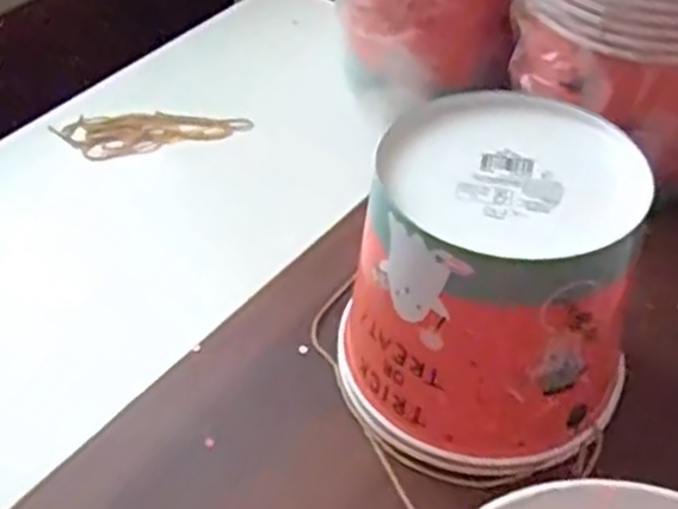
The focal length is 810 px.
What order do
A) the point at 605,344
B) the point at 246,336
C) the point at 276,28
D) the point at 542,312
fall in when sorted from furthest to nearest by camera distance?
the point at 276,28, the point at 246,336, the point at 605,344, the point at 542,312

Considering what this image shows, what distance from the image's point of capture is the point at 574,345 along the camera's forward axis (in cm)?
39.5

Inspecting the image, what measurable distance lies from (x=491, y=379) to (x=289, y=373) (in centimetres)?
13.8

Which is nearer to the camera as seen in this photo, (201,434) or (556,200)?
(556,200)

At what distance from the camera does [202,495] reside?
443 mm

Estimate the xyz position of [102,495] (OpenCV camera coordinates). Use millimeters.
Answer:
(-128, 130, 434)

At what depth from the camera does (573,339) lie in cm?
39.0

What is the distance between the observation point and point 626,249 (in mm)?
371

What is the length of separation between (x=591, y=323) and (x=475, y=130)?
0.392 ft

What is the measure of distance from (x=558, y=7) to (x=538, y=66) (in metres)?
0.049

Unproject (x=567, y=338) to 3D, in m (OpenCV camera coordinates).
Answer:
(0.107, 0.040, 0.388)

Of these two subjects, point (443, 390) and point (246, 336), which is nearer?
point (443, 390)

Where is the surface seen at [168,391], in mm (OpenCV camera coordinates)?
(-102, 82, 481)

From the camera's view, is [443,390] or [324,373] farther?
[324,373]

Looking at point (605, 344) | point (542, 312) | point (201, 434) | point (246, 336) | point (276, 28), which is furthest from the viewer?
point (276, 28)

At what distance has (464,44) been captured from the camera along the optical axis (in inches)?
24.66

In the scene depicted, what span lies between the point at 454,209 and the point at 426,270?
3.5 cm

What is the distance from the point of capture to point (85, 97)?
714mm

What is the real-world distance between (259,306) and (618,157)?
238mm

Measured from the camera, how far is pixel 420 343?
0.402 metres

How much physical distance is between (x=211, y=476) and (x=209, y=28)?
49.8cm

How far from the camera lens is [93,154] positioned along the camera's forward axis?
66.7 cm

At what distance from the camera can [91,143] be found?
2.211ft
